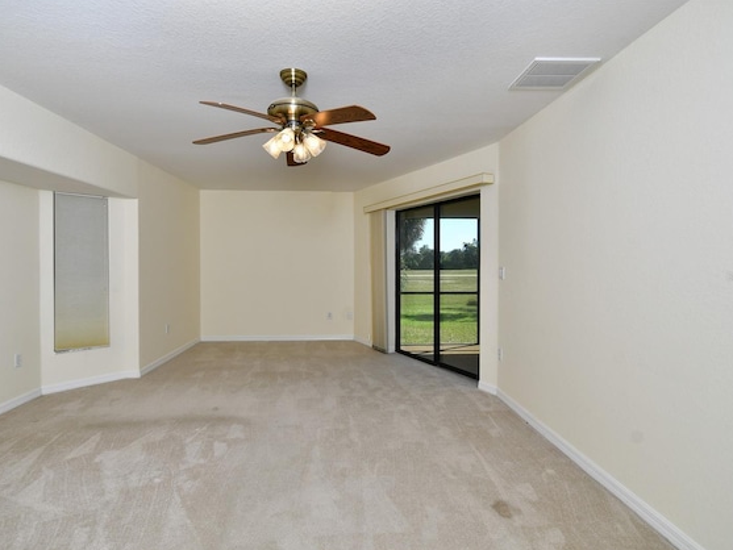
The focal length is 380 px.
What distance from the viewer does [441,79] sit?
8.13 ft

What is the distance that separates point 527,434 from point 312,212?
470 centimetres

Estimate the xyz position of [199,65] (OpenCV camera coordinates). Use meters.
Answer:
(-0.98, -1.22, 2.21)

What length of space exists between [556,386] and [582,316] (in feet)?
2.07

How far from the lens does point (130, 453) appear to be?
2.60 m

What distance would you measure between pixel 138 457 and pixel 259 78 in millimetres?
2618

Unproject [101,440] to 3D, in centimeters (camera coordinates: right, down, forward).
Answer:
(-198, 123, 279)

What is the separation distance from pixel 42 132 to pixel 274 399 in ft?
9.70

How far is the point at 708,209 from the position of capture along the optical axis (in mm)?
1728

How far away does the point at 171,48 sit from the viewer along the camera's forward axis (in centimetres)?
203

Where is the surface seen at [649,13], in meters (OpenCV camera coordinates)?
(1.33, -1.23, 1.87)

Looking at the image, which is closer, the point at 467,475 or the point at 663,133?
the point at 663,133

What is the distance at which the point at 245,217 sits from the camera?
6.40m

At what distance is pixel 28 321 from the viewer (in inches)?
142

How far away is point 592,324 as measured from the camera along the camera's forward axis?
2480mm

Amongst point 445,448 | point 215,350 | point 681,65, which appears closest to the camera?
point 681,65

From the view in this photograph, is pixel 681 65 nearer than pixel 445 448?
Yes

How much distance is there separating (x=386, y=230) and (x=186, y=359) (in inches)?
132

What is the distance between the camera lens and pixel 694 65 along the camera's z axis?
1791 millimetres

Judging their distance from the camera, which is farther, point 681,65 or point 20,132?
point 20,132

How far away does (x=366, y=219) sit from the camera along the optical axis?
20.3 feet

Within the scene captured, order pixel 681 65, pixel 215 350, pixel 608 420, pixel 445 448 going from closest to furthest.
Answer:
1. pixel 681 65
2. pixel 608 420
3. pixel 445 448
4. pixel 215 350

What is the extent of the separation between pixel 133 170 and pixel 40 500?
3366 mm
